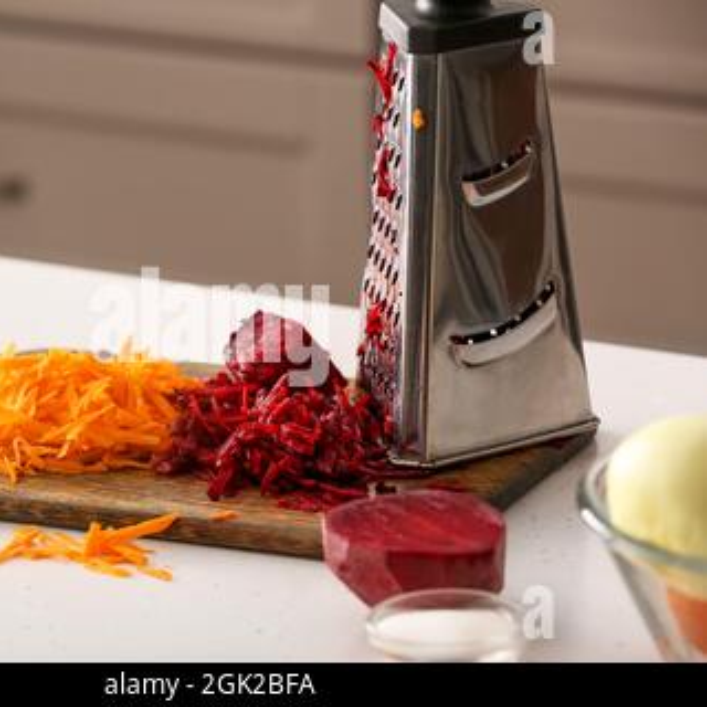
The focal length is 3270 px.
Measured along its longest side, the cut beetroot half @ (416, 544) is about 0.08 meters.
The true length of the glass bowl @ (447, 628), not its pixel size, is 0.06 meters.
